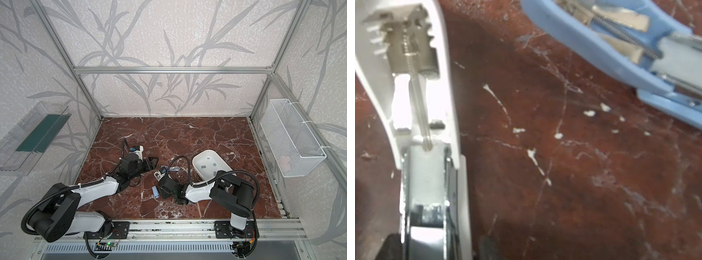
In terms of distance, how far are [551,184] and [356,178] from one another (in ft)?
0.250

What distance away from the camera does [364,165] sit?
0.101m

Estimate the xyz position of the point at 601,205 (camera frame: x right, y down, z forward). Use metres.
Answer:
(0.023, 0.024, 0.114)

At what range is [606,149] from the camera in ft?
0.387

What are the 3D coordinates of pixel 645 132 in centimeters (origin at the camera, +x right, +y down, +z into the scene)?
(4.0, 0.0, 12.1)

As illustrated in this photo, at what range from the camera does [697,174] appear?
12.1cm

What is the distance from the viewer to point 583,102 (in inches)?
4.72

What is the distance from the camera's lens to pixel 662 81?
0.356 ft

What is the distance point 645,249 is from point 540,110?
2.12 inches

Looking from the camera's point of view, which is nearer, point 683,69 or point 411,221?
point 411,221

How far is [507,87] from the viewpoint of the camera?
0.381ft

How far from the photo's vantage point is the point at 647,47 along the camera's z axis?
4.24 inches

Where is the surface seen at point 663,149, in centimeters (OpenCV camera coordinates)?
(4.5, 0.5, 12.1)

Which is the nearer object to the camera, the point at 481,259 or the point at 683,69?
the point at 481,259

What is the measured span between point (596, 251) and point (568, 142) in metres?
0.035

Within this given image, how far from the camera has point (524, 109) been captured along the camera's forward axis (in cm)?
11.6

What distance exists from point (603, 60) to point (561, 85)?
2.2 cm

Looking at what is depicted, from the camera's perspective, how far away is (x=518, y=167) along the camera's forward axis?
11.2cm

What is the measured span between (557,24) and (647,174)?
6.1 centimetres

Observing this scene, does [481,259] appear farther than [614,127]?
No

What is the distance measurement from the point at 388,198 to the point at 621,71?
94 millimetres
